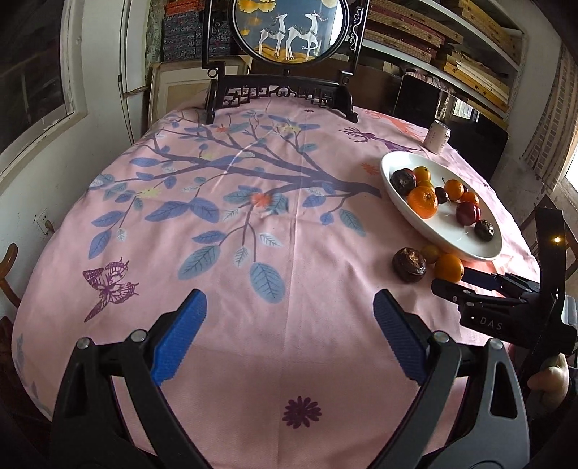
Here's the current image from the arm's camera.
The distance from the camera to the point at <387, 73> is 93.5 centimeters.
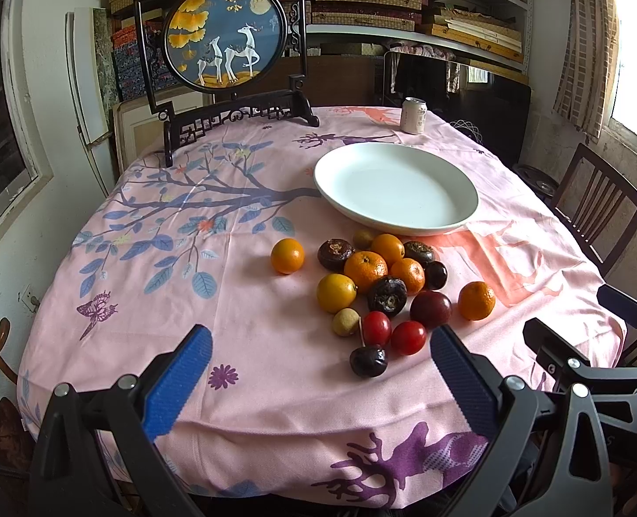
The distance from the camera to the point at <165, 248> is 31.8 centimeters.
